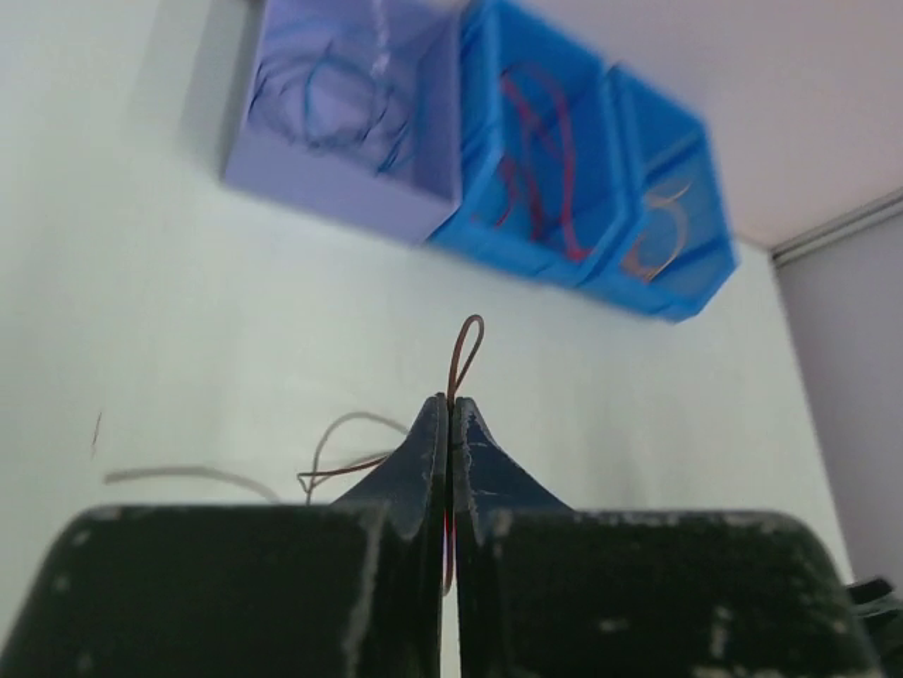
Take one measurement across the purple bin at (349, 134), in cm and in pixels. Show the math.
True size ~ 17.6 cm
Edge pixels: (251, 81), (459, 133)
Size in the image = sqrt((459 - 251)**2 + (133 - 81)**2) = 214 px
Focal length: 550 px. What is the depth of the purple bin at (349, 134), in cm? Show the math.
Depth = focal length * true size / size in the image = 550 * 17.6 / 214 = 45.2 cm
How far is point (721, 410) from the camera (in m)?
0.66
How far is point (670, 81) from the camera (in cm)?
60.7
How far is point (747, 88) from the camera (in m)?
0.62
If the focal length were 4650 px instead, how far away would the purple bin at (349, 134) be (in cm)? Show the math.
Depth = focal length * true size / size in the image = 4650 * 17.6 / 214 = 382.4 cm
